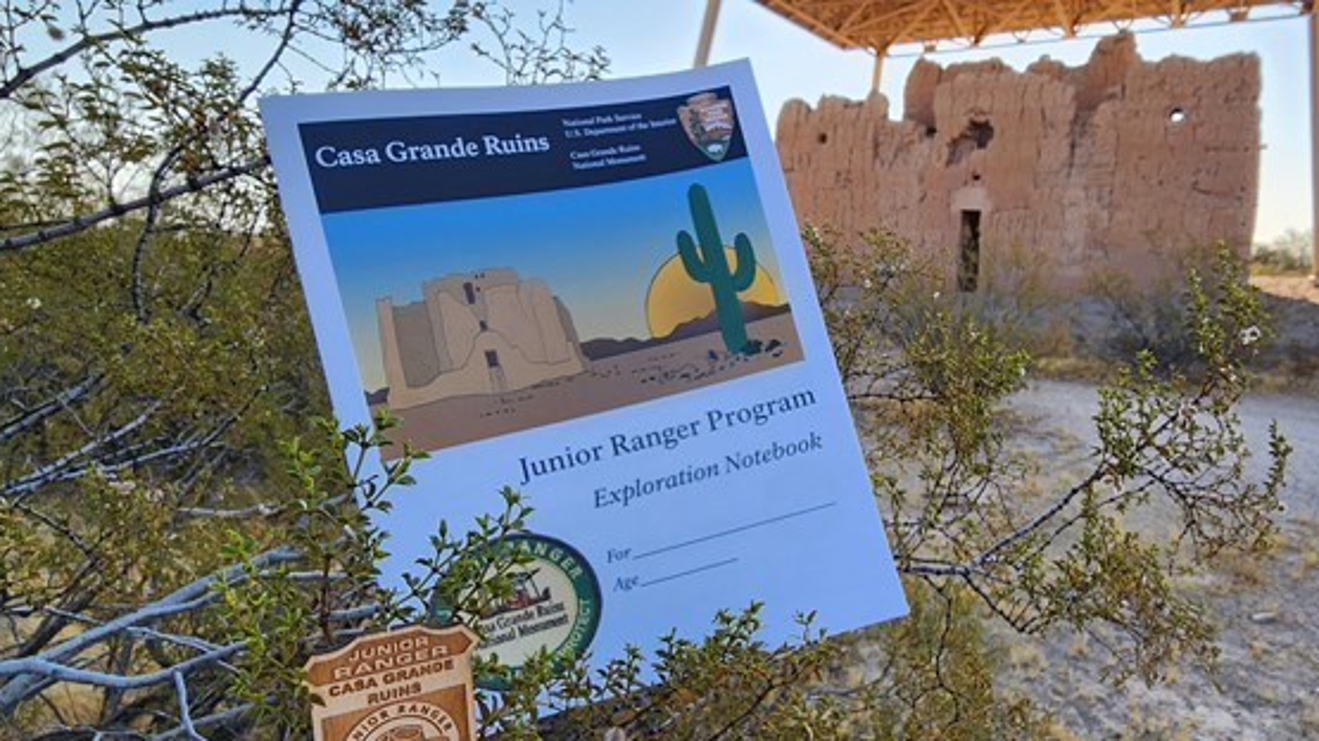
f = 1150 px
For a 0.17 metres opening, is the booklet cover narrow enough? True or false?
False.
Which of the booklet cover or the wooden junior ranger badge is the shorter distance from the camera?
The wooden junior ranger badge.
